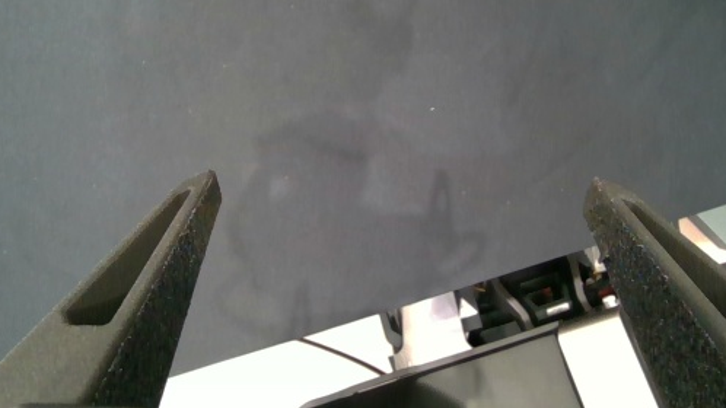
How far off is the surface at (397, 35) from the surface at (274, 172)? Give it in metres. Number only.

0.104

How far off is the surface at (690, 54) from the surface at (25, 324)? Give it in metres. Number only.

0.426

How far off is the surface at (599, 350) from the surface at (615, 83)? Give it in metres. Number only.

0.194

